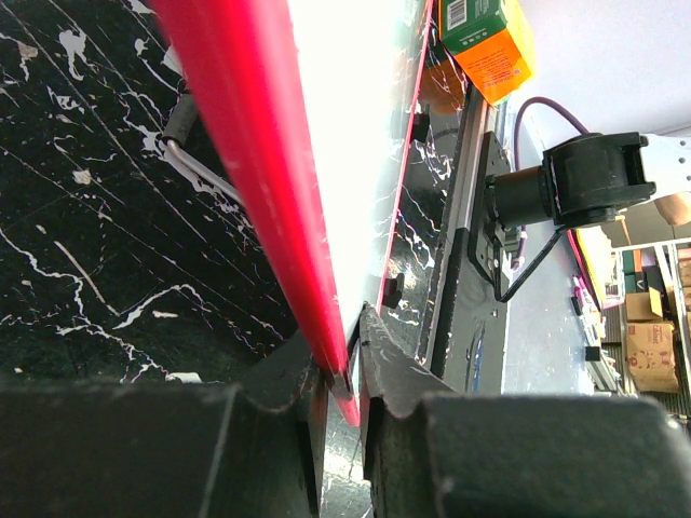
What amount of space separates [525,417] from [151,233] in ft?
0.60

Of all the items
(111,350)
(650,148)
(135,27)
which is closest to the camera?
(111,350)

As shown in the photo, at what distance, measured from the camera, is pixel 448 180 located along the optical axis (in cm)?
43.5

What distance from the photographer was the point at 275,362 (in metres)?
0.10

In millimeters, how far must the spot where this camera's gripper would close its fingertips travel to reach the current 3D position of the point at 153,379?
88

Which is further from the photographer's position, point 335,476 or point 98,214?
point 335,476

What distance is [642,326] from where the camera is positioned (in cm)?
323.6

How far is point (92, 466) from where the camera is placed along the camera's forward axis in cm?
3.0

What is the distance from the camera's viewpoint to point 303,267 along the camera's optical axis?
0.208 feet

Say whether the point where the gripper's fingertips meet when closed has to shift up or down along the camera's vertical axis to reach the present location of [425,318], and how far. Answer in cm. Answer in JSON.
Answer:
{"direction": "down", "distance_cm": 2.8}

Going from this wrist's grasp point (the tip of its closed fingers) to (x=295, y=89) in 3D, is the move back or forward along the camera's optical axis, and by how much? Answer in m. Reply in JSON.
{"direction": "back", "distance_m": 0.105}

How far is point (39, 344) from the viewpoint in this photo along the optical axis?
5.75 inches

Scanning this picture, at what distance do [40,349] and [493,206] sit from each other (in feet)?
1.41

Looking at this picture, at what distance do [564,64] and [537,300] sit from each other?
1.260 ft

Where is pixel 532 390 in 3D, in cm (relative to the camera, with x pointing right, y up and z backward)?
(23.5, -16.1, -52.9)

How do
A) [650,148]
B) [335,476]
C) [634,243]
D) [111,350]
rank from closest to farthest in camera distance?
[111,350], [335,476], [650,148], [634,243]

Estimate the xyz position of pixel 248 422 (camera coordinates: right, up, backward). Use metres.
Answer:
(-0.010, -0.016, -0.042)

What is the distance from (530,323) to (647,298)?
3.53 metres

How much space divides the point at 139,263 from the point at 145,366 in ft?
0.14

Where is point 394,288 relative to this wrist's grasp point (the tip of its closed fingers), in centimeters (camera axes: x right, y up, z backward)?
(3.8, 0.0, -16.8)

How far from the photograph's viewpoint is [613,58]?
25.34 inches

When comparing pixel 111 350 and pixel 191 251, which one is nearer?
pixel 111 350

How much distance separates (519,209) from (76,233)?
16.63 inches

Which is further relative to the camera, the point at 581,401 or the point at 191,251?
the point at 191,251

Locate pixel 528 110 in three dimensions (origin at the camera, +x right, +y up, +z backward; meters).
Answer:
(0.310, 0.261, -0.714)

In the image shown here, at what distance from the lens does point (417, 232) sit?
36.7 cm

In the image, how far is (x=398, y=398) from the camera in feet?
0.25
